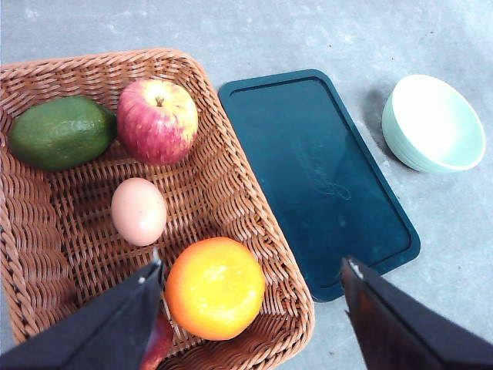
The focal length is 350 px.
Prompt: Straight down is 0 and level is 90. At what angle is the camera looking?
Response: 29°

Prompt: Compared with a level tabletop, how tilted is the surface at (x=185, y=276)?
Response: 32°

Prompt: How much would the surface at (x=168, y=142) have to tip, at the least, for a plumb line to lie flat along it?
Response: 23°

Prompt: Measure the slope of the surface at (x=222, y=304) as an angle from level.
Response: 12°

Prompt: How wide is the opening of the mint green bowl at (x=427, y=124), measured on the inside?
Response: 14.2 centimeters

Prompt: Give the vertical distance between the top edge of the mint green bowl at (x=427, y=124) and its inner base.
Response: 3.8 centimeters

